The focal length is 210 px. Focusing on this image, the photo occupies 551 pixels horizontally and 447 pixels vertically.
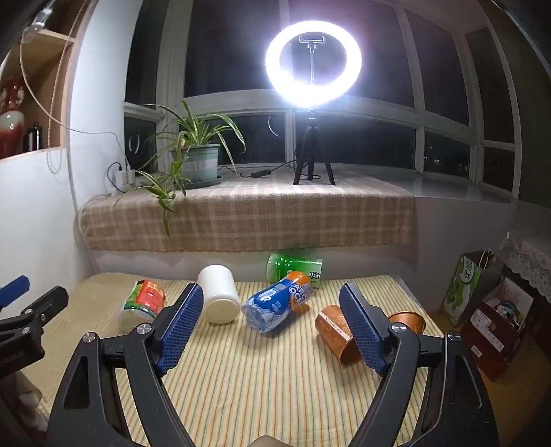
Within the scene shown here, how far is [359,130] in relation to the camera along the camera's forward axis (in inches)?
42.85

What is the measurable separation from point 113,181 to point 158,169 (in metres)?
0.498

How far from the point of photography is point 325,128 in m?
1.086

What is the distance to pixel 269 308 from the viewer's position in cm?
30.6

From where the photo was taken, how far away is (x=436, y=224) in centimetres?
45.8

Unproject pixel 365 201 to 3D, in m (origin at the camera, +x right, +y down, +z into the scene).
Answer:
(0.208, -0.061, 0.436)

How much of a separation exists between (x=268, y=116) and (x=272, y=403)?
1209mm

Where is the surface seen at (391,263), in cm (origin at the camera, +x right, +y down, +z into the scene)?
(32.3, 9.5, 49.9)

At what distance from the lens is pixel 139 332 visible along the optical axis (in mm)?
66

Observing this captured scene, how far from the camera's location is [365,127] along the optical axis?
1080mm

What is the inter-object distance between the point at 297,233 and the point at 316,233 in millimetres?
43

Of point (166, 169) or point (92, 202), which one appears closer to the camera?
point (92, 202)

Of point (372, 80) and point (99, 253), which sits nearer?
point (99, 253)

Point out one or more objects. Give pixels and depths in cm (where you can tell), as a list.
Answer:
- potted plant (193, 154)
- ring light (313, 64)
- blue bottle (279, 304): 31.7 cm
- white cup (220, 298): 31.8 cm
- orange paper cups (335, 331): 25.7 cm

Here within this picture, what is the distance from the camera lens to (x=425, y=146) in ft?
3.523

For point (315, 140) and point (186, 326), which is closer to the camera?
point (186, 326)

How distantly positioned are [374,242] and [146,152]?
111.8 cm

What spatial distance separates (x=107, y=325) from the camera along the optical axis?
0.293 m
